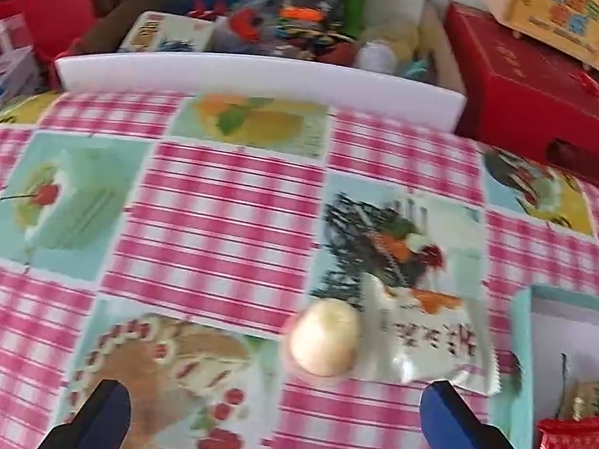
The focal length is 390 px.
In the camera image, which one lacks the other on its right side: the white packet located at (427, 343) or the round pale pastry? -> The white packet
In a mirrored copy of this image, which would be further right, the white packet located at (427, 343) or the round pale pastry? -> The round pale pastry
